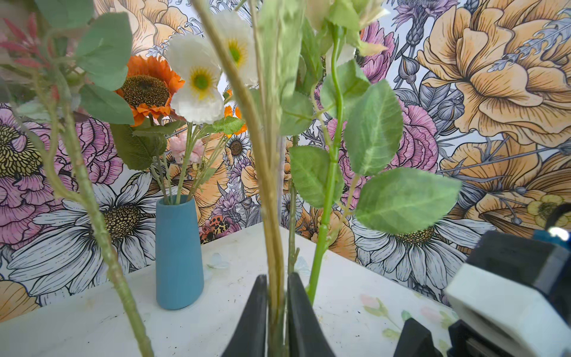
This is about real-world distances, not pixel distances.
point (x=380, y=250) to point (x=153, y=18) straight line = 89 centimeters
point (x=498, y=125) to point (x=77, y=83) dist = 70 centimeters
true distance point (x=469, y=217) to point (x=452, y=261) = 12 centimeters
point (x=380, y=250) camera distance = 65 centimeters
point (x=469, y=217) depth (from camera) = 50 centimeters
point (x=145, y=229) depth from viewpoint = 56 centimeters
